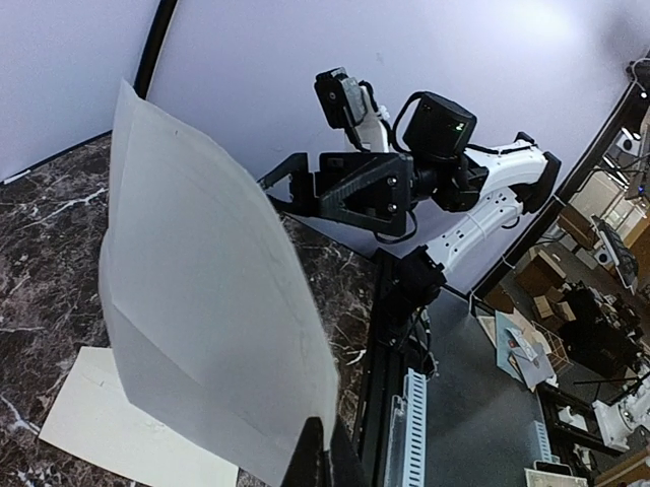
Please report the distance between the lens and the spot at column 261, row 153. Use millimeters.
Somewhere near 794mm.
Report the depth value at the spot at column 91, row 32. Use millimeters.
The spot at column 91, row 32 sits about 491mm away.
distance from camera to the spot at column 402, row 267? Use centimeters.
About 60cm.
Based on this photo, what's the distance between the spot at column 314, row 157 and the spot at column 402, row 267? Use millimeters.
Straight line: 330mm.
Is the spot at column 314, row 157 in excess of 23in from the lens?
yes
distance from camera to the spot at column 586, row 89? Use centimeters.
About 54cm.
